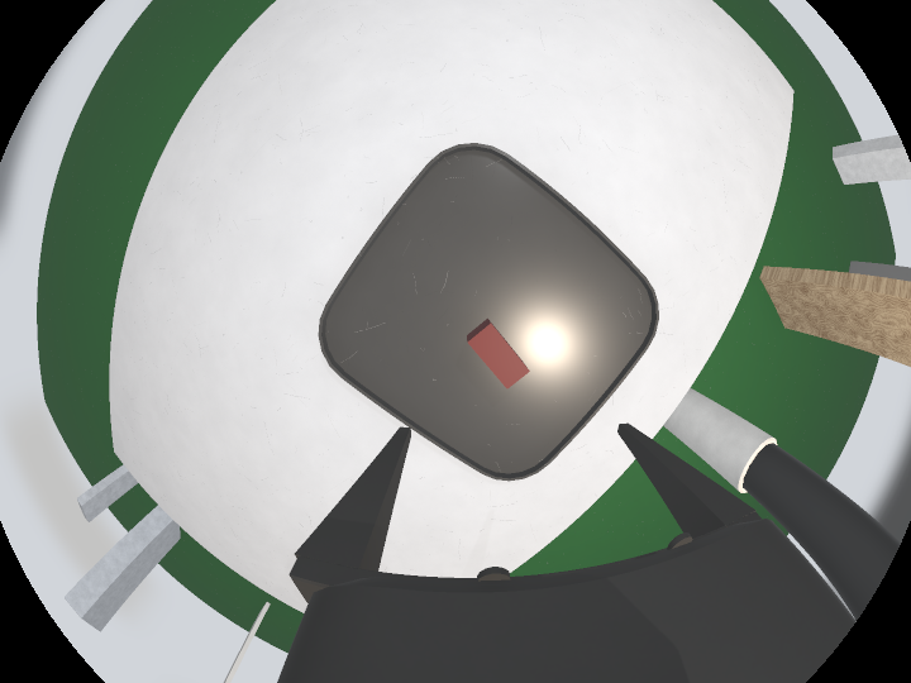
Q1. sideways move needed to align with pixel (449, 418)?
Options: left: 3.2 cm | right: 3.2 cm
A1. left: 3.2 cm

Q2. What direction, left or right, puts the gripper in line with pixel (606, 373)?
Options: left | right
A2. right

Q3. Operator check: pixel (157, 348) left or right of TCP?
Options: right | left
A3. left

